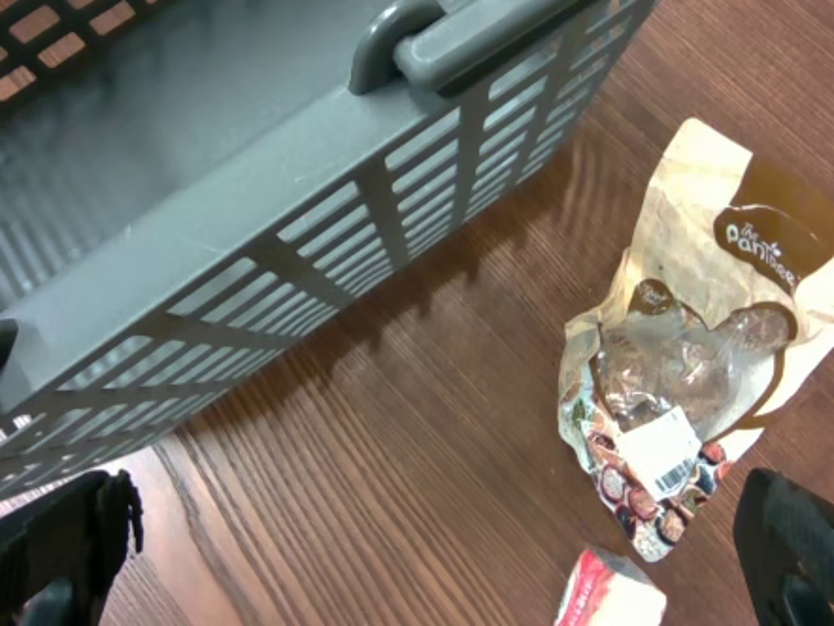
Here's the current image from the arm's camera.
**Question:** Horizontally speaking, is the packet at pixel x=755, y=274 right of the tool tip? Yes or no?
**Answer:** yes

**Question:** In 3D, how far are the fingertips from the grey basket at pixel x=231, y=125? Round it. Reply in plain English.
**Answer:** The grey basket is located 34 cm from the end effector's fingertips.

**Question:** Forward distance along the gripper's pointing direction, fingertips to the packet at pixel x=755, y=274? Round it. Reply in plain English.
**Answer:** Along where the gripper points, the separation between its tips and the packet at pixel x=755, y=274 is 23 cm.

